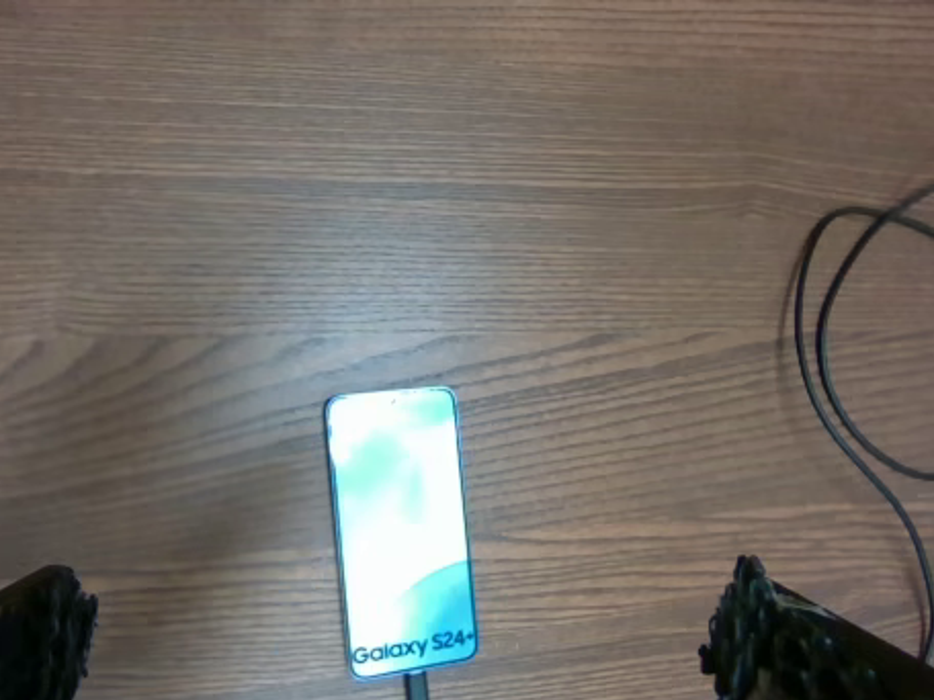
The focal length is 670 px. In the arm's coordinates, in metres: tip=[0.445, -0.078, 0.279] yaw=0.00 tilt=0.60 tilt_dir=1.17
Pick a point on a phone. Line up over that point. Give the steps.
Phone: at (394, 428)
Spot straight below the gripper: (278, 472)
Error right in the picture ≈ 0.063 m
Error up in the picture ≈ 0.025 m
Picture right, in the arm's axes = (cos(yaw), sin(yaw)) = (cos(0.00), sin(0.00)) = (1.000, 0.000)
Picture up, in the arm's axes = (-sin(yaw), cos(yaw)) = (0.000, 1.000)
Move = error right * picture right + error up * picture up = 0.063 * (1.000, 0.000) + 0.025 * (0.000, 1.000) = (0.063, 0.025) m
New position = tip + move = (0.445, -0.078) + (0.063, 0.025) = (0.508, -0.053) m
Length of the move = sqrt(0.063^2 + 0.025^2) = 0.068 m
Already lined up (within 0.02 m)? 0.068 >= 0.02, so no
